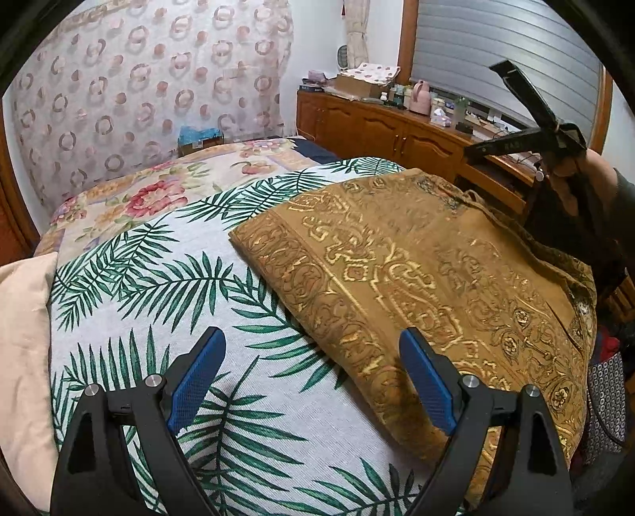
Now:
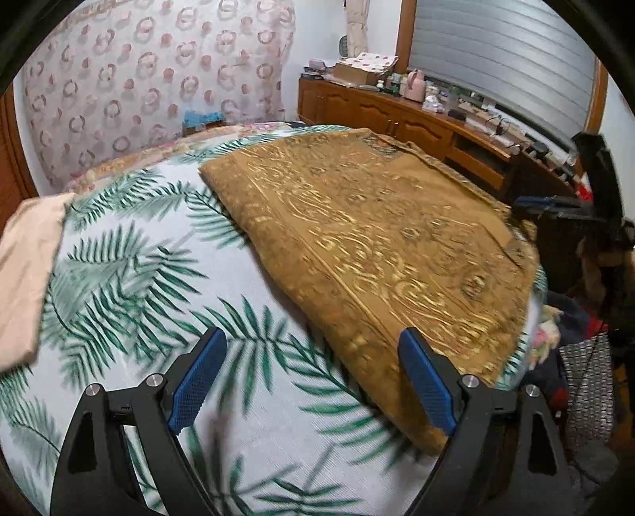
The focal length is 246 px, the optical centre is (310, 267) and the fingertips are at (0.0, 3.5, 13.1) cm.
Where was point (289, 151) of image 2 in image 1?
[351, 199]
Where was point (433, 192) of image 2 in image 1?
[507, 261]
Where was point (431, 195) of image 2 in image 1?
[507, 264]
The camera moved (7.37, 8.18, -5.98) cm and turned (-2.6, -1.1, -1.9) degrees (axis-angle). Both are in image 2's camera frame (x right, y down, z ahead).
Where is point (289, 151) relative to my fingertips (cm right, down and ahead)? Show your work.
Same point in image 1: (351, 199)
Lens distortion: small
Corrected for the turn = (351, 199) rotated by (2.6, 1.1, 1.9) degrees = (359, 188)
Parallax in x = 359 - 289 = 70 px
Pixels from centre = 359 - 310 = 49 px
Depth = (focal length · move right - pixels from centre · move ahead) / parallax = (246 · 7.37 - 49 · (-5.98)) / 70 = (1813.02 - (-293.02)) / 70 = 2106.04 / 70 = 30.1 cm
Right of the camera ≈ -2.8 cm
Down from the camera ≈ -15.5 cm
From the fingertips = (right, down, depth) - fingertips = (-2.8, -15.5, 30.1) - (0.0, 3.5, 13.1) = (-2.8, -19.0, 17.0) cm
Between the fingers? no
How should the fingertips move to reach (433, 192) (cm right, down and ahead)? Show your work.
Same point in image 1: (507, 261)
Lens distortion: too large to triangulate
Estimated depth ≈ 26.0 cm
Right of the camera ≈ 14.8 cm
Down from the camera ≈ -9.0 cm
From the fingertips = (right, down, depth) - fingertips = (14.8, -9.0, 26.0) - (0.0, 3.5, 13.1) = (14.8, -12.5, 12.9) cm
Between the fingers? no
